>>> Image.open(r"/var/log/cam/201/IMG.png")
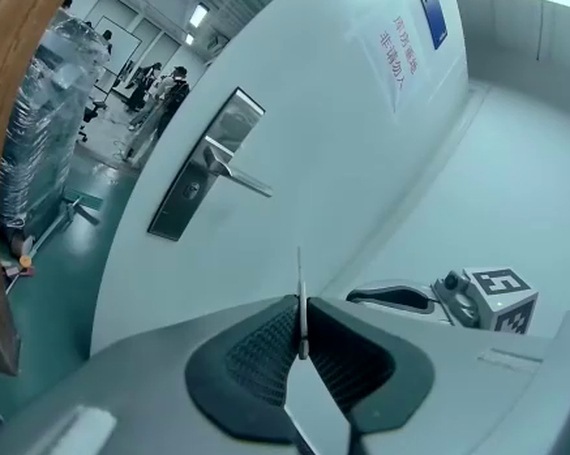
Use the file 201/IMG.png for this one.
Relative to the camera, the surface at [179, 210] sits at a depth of 36.5 centimeters.
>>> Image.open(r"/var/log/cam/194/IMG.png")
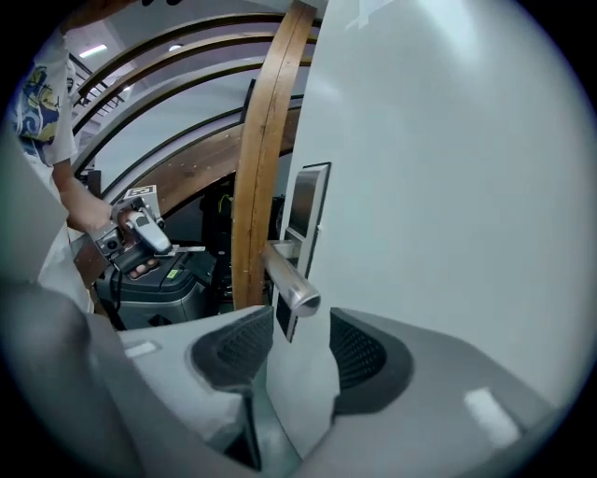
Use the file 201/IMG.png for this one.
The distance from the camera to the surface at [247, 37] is 23.1 centimeters.
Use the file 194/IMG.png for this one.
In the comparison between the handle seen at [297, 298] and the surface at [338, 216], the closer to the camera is the handle seen at [297, 298].
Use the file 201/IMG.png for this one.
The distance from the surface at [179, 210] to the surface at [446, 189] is 94.0 centimeters.
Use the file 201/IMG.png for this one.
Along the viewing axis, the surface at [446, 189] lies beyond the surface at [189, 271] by 18.7 centimeters.
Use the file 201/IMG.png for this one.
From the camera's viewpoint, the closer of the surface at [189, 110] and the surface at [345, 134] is the surface at [189, 110].
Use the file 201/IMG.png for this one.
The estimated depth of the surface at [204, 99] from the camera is 27.0 centimeters.
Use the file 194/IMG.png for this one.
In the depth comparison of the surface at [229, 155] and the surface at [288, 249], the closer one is the surface at [288, 249].
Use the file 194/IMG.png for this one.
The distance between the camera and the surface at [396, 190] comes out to 8.4 centimeters.
